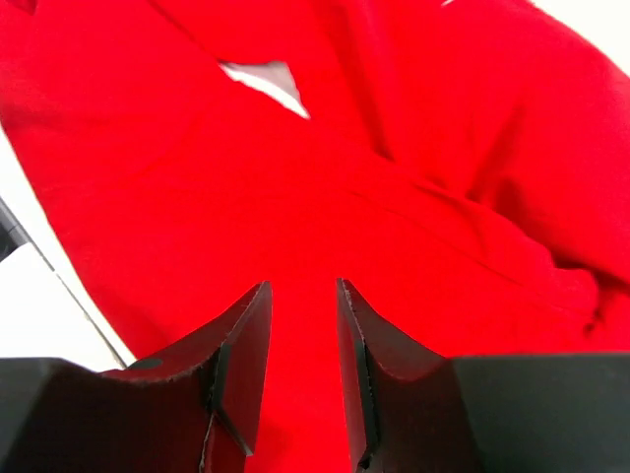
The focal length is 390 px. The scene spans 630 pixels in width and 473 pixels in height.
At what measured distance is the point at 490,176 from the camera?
28.1cm

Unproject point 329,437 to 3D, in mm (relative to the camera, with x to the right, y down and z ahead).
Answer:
(8, 130, 256)

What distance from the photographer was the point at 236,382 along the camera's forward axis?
8.6cm

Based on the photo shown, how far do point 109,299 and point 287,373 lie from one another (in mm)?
141

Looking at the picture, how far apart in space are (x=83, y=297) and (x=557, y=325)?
1.103 ft

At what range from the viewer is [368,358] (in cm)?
7.9

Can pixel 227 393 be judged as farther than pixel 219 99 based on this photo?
No

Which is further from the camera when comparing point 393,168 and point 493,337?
point 393,168

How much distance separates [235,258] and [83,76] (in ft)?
0.649

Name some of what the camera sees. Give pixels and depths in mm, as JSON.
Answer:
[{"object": "trousers", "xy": [413, 148], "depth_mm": 298}]

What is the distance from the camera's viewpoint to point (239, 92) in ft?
1.018

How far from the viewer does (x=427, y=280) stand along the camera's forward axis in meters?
0.234

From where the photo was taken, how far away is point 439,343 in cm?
23.1

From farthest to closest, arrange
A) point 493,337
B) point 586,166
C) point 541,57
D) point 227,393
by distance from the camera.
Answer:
point 541,57
point 586,166
point 493,337
point 227,393

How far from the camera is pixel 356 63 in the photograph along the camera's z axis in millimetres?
317

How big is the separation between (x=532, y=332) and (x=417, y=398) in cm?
19.9

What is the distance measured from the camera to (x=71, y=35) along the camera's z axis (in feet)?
1.019

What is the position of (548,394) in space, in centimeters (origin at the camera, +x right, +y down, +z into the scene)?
(1.9, 1.3, 3.2)
